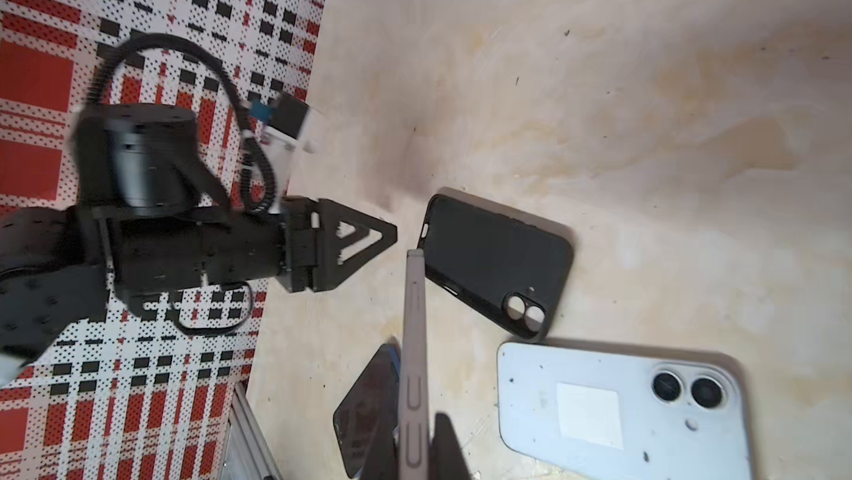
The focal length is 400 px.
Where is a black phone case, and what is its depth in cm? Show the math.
Location: (494, 258)
Endpoints: (474, 308), (507, 215)
Apparent size = √((507 - 474)² + (308 - 215)²) = 99 px
Physical size ≈ 7.6 cm
Distance from the camera = focal length × physical size / apparent size = 400 × 7.6 / 99 = 30.7 cm
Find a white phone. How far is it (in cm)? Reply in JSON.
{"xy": [639, 422], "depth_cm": 22.3}
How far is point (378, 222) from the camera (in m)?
0.338
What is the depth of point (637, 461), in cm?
22.2
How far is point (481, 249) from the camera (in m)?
0.330
